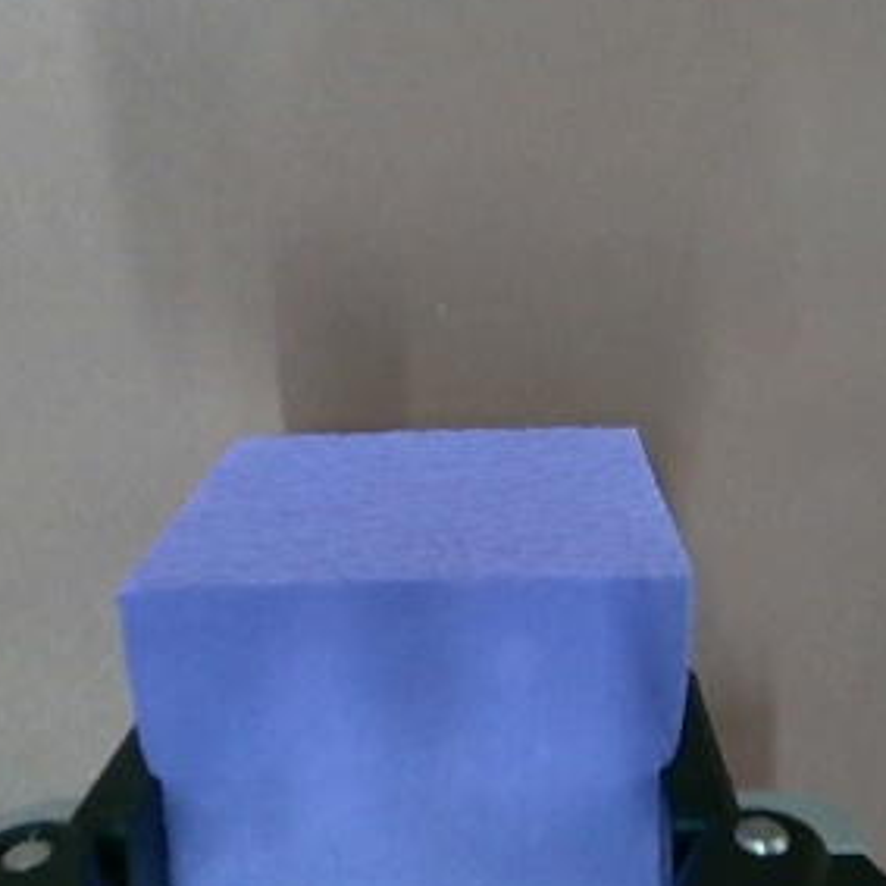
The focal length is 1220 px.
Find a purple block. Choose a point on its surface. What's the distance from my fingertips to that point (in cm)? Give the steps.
Where the fingertips would meet: pixel (428, 724), depth: about 16.4 cm
Purple block: pixel (408, 646), depth: about 12.5 cm
Forward = object depth - fingertip depth = 12.5 - 16.4 = -3.9 cm
Right of the fingertips: about 0.1 cm
Down from the fingertips: about -2.2 cm
Total distance = sqrt(forward^2 + right^2 + down^2) = sqrt((-3.9)^2 + 0.1^2 + (-2.2)^2) = 4.5 cm
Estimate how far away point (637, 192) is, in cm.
20.2
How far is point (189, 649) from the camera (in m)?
0.125
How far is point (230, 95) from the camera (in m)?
0.193
